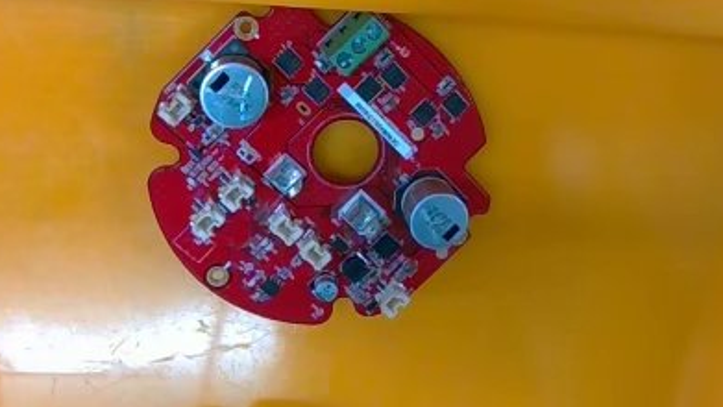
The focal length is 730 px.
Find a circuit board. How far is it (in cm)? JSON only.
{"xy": [246, 198], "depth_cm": 19.7}
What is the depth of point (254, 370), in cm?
23.8
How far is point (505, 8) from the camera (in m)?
0.130
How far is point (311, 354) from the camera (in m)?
0.237
